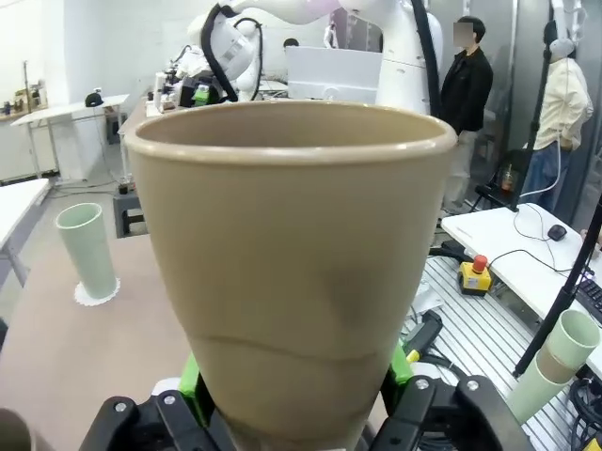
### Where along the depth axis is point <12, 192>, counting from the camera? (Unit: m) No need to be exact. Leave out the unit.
0.93

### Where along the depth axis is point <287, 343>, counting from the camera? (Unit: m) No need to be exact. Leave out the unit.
0.07

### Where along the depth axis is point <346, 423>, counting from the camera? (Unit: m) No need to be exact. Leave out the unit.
0.09

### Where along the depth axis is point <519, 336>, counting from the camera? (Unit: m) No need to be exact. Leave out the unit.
0.68

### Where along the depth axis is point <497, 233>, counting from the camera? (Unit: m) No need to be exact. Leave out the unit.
0.97

